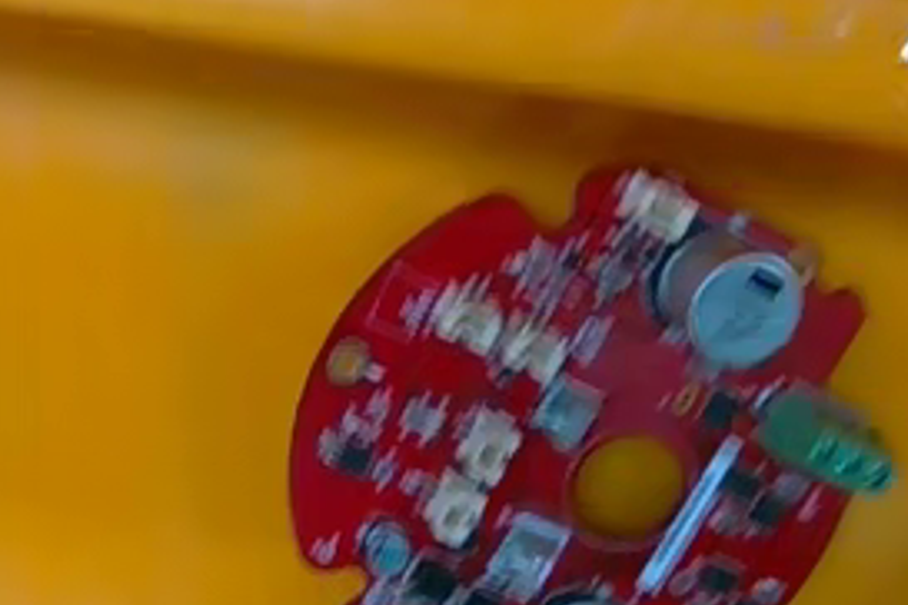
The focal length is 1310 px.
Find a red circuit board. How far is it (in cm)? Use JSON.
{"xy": [547, 347], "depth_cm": 19.3}
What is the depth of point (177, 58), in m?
0.196
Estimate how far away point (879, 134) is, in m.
0.137
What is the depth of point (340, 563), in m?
0.207
